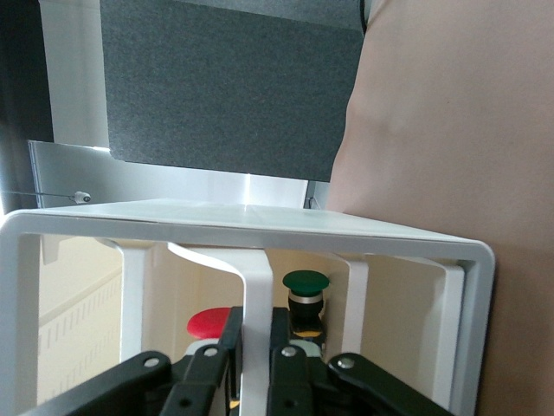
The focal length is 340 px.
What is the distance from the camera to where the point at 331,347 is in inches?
9.64

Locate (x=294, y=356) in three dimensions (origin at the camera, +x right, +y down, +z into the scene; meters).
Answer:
(0.005, 0.050, 0.116)

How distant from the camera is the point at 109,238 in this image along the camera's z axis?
18.2cm

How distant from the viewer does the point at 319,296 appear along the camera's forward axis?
27.5cm

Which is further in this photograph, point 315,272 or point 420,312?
point 315,272

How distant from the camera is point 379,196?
413 millimetres

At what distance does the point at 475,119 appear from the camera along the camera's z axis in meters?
0.249

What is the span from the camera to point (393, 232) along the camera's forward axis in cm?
22.0

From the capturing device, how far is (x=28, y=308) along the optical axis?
190mm

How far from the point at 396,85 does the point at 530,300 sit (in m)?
0.285

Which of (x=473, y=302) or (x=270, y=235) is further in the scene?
(x=473, y=302)

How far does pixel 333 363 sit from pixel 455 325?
14.4 centimetres

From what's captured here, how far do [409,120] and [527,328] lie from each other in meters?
0.232

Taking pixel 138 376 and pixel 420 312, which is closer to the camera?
pixel 138 376

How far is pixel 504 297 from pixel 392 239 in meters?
0.082

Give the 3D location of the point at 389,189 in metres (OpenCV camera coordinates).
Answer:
(0.127, -0.026, 0.389)

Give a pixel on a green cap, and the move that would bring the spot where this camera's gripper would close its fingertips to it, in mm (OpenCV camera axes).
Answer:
[305,281], offset (31, -4, 116)

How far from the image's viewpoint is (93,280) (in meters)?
0.278
